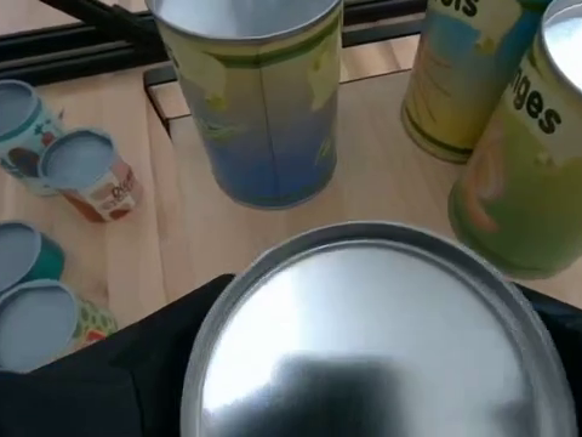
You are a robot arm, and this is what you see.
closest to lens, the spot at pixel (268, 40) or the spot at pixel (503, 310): spot at pixel (503, 310)
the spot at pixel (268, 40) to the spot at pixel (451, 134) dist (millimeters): 116
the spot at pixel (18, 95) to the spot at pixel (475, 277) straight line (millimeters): 391
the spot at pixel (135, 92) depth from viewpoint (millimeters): 460
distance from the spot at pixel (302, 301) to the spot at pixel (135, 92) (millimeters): 449
